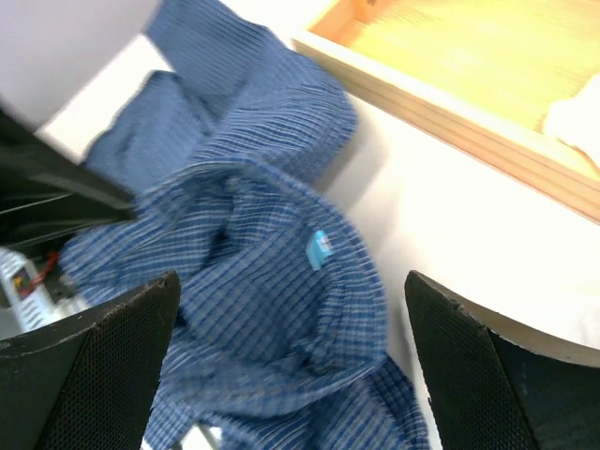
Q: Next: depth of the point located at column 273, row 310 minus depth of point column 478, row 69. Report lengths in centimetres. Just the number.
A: -12.0
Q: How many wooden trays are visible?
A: One.
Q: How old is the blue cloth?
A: I can't tell its age from the photo.
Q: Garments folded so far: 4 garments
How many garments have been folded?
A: 4 garments.
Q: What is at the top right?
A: A shallow wooden tray or box.
